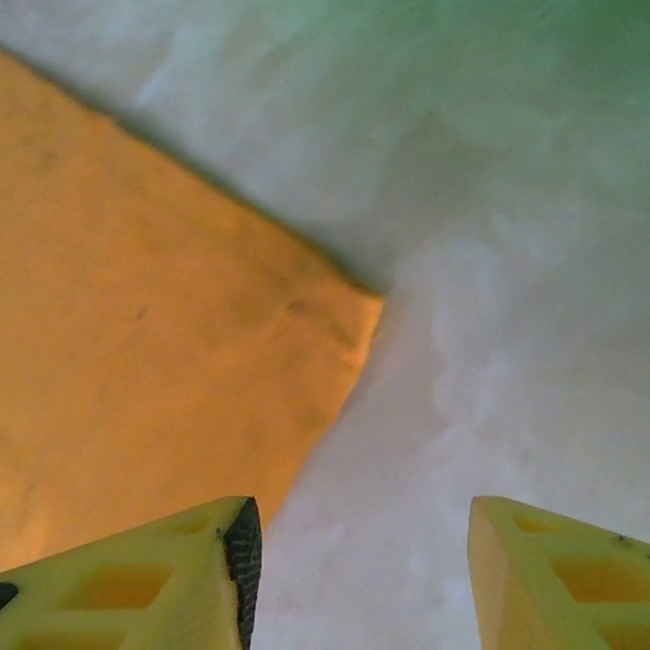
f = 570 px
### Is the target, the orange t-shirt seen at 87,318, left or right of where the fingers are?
Left

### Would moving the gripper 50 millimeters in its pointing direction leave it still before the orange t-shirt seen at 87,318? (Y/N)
Y

